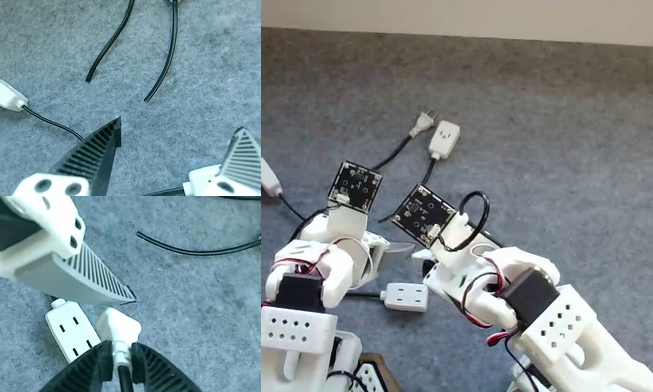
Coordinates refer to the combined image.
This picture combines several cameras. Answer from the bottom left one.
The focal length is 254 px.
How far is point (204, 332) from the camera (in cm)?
23.1
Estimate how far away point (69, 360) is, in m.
0.19
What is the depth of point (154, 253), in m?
0.24
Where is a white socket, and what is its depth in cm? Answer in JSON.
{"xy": [70, 332], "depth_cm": 19.4}
